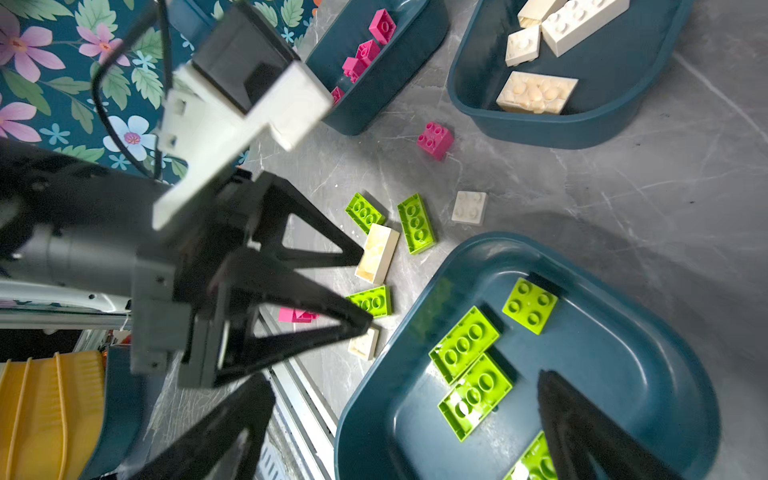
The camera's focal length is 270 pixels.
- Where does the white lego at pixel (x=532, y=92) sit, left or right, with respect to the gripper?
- Right.
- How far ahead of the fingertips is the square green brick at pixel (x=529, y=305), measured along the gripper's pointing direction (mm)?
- 103 mm.
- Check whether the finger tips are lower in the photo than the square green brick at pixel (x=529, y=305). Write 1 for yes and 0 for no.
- 1.
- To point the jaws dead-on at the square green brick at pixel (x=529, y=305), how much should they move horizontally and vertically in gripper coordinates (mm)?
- Right by 104 mm / down by 58 mm.
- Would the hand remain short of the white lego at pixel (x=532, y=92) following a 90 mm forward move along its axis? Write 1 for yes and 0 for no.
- 1
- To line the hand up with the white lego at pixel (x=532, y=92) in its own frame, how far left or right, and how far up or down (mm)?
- Right by 129 mm / up by 83 mm.
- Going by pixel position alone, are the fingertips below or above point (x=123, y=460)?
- Above.
